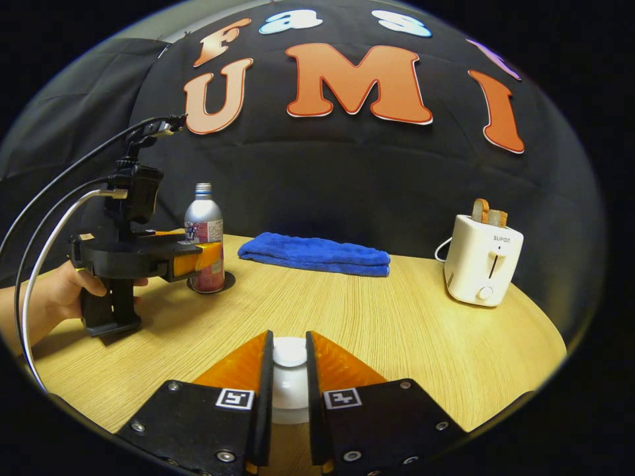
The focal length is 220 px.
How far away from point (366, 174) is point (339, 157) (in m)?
0.087

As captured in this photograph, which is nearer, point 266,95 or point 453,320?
point 453,320

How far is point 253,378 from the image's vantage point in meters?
0.083

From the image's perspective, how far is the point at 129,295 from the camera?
0.183 m

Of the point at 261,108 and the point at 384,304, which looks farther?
the point at 261,108

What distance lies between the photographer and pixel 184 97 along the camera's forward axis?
50.1 cm

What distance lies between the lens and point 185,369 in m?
0.160

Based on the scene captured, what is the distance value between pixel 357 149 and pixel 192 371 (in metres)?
0.602

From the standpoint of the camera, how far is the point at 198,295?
327 mm

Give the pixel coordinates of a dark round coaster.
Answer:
[223,283]

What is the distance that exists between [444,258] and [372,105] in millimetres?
526

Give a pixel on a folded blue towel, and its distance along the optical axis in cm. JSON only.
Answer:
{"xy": [319, 254], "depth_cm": 51.8}

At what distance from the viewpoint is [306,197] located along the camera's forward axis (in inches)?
23.70

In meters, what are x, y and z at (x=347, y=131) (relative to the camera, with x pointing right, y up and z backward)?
(0.088, 0.315, -0.489)

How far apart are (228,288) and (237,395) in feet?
1.104

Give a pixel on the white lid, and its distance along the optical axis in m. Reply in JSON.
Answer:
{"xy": [290, 360], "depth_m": 0.108}

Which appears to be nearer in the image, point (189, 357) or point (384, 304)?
point (189, 357)

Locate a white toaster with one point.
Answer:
[480, 264]

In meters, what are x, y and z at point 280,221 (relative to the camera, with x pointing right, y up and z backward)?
(-0.115, 0.058, -0.659)

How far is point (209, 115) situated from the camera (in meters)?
0.545

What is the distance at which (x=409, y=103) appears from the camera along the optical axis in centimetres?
39.8
